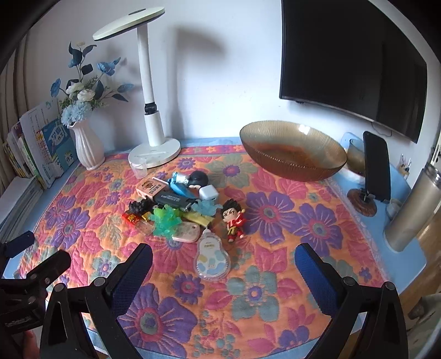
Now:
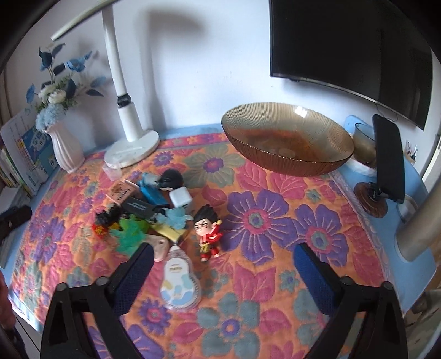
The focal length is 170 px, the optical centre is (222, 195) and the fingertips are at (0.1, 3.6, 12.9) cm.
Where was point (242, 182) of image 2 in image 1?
[256, 185]
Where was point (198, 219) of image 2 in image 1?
[226, 208]
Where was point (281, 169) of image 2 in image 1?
[289, 173]
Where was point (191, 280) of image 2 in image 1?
[222, 254]
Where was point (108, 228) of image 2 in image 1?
[141, 216]
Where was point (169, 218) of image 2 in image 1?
[203, 207]
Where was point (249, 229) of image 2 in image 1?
[264, 218]
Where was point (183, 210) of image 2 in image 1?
[212, 202]
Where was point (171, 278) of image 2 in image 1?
[206, 253]
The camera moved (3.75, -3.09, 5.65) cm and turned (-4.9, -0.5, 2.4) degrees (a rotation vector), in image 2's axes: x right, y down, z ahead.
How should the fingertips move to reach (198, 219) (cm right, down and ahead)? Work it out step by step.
Match in image 1: (226, 208)
Lens distortion: small
Without the rotation = (226, 208) rotated by (4.9, 0.5, -2.4) degrees = (228, 193)
Parallax in x = 228 - 198 = 30 px
Pixels from centre = 228 - 222 = 6 px
Depth = (focal length * move right - pixels from centre * move ahead) / parallax = (170 * 3.75 - 6 * 5.65) / 30 = (637.5 - 33.9) / 30 = 603.6 / 30 = 20.1 cm
Right of the camera = (x - centre x) * depth / focal length = (198 - 222) * 20.1 / 170 = -2.8 cm
Down from the camera = (y - centre y) * depth / focal length = (219 - 195) * 20.1 / 170 = 2.8 cm
From the fingertips = (right, down, depth) - fingertips = (-2.8, 2.8, 20.1) - (0.1, 3.6, 12.9) = (-2.9, -0.8, 7.2) cm
Would the fingertips close on that exact spot? no
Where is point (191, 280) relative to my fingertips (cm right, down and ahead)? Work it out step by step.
Match in image 1: (222, 254)
Lens distortion: too large to triangulate
Estimated depth: about 15.9 cm
Right of the camera: about -3.2 cm
Down from the camera: about 8.8 cm
From the fingertips = (right, down, depth) - fingertips = (-3.2, 8.8, 15.9) - (0.1, 3.6, 12.9) = (-3.3, 5.2, 3.0) cm
Would the fingertips close on that exact spot? no
